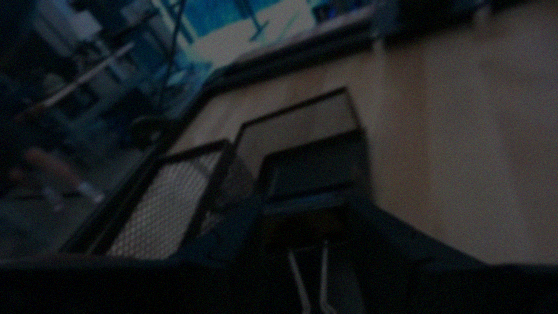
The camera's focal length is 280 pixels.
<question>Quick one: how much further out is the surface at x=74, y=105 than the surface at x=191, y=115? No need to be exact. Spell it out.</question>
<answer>Two hundred thirty-two centimetres.</answer>
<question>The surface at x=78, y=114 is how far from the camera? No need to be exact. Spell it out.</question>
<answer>Two hundred eighty-two centimetres.</answer>
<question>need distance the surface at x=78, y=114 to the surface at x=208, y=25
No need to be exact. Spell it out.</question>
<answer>One hundred sixty-two centimetres.</answer>
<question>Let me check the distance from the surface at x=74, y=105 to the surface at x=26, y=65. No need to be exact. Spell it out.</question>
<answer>Forty-seven centimetres.</answer>
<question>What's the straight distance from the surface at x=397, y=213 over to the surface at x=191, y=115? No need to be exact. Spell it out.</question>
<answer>Thirty-nine centimetres.</answer>
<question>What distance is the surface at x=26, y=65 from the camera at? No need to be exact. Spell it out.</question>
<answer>Two hundred fifty-one centimetres.</answer>
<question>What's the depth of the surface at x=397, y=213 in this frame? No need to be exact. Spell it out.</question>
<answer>Eighteen centimetres.</answer>
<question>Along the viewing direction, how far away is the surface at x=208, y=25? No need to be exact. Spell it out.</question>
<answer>Three hundred two centimetres.</answer>
